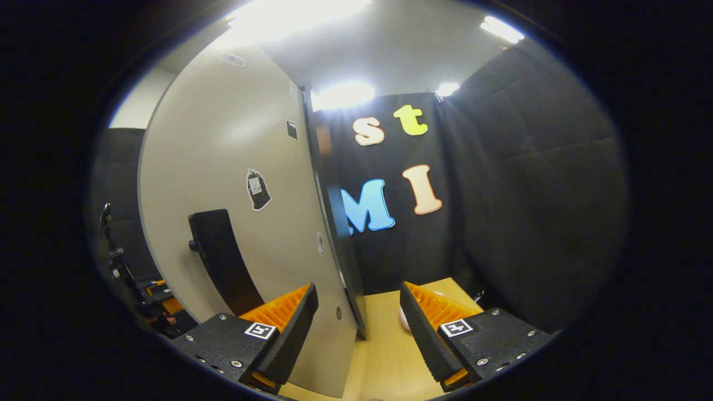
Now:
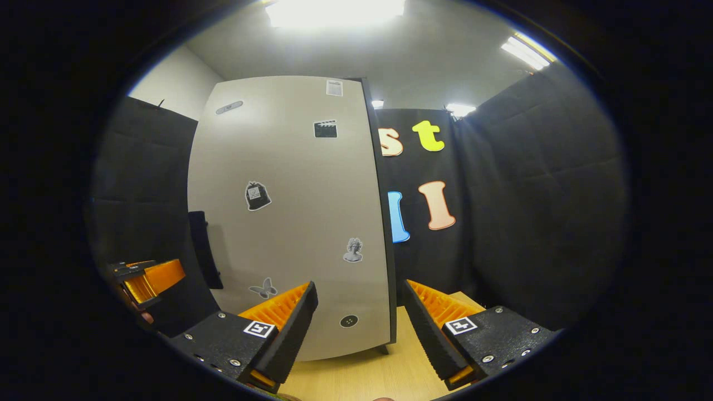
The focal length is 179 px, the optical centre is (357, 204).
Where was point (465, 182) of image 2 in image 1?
[452, 164]
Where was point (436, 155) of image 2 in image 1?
[419, 139]
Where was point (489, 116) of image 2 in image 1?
[471, 94]
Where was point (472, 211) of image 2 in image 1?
[461, 193]
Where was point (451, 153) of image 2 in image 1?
[435, 136]
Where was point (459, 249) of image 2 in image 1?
[449, 233]
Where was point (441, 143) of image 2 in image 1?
[424, 126]
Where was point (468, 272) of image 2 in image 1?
[460, 257]
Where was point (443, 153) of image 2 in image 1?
[427, 136]
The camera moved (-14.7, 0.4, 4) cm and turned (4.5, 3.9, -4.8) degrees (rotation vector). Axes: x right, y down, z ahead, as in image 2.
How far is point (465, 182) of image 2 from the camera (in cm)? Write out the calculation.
Match in image 1: (452, 164)
Lens distortion: too large to triangulate
Estimated depth: about 95.8 cm
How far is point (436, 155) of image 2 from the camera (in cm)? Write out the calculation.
Match in image 1: (419, 139)
Lens distortion: too large to triangulate
Estimated depth: about 100.5 cm
